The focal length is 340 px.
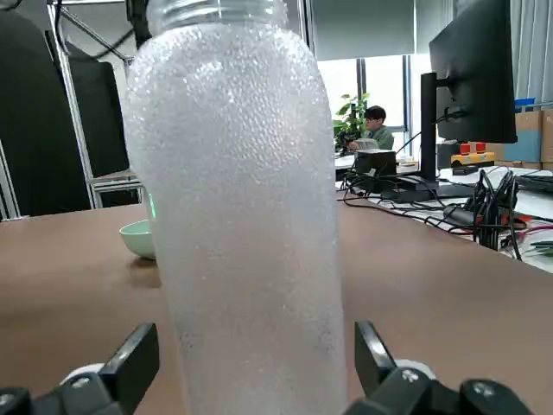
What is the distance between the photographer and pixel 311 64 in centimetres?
12.9

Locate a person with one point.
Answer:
[373,121]

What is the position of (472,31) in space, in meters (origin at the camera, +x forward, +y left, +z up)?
(0.747, -0.438, 0.400)

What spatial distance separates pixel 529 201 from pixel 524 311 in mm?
552

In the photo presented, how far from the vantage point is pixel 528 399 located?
0.742ft

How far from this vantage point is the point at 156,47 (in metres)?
0.11

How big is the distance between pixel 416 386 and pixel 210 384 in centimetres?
8.3

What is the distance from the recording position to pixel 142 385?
12.3cm

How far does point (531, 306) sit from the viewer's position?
33.5cm

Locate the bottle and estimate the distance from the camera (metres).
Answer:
(243,217), 0.121 metres

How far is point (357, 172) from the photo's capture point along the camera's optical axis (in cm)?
116.9

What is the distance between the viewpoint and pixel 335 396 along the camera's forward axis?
14.8 centimetres

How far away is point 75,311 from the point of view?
0.42m

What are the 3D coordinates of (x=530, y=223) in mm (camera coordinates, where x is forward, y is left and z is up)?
(584, -444, -26)

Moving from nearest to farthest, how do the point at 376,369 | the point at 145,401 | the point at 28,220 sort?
the point at 376,369 → the point at 145,401 → the point at 28,220

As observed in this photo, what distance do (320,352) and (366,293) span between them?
279 millimetres

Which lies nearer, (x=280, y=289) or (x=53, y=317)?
(x=280, y=289)

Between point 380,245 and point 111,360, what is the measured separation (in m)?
0.50

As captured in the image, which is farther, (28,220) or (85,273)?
(28,220)
